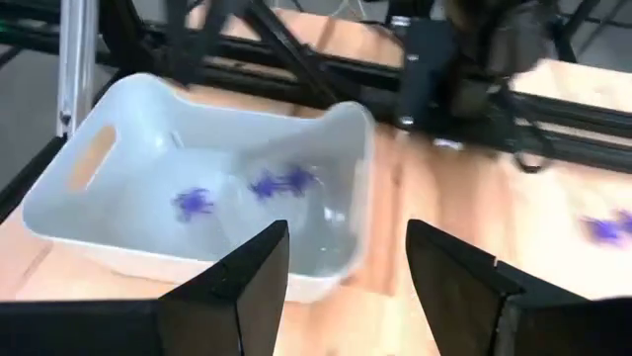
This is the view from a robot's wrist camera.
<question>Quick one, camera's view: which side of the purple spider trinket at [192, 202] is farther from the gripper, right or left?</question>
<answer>left</answer>
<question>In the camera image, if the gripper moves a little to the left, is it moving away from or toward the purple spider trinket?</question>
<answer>toward</answer>
